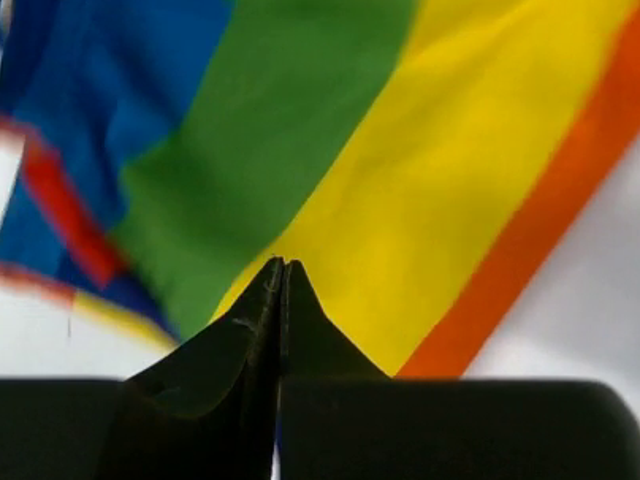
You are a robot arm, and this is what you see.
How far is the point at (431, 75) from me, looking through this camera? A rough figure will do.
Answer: 21 cm
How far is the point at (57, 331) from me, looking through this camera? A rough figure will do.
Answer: 36 cm
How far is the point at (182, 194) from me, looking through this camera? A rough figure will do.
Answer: 24 cm
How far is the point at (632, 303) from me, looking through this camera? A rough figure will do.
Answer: 23 cm
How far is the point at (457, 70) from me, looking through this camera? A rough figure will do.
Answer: 21 cm
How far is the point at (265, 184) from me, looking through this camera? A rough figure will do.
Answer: 24 cm
